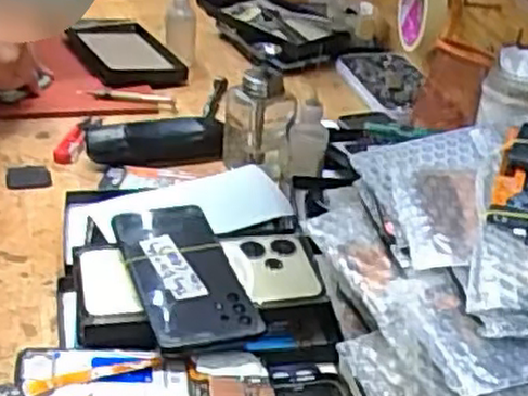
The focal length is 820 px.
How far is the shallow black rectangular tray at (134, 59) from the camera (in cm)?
99.3
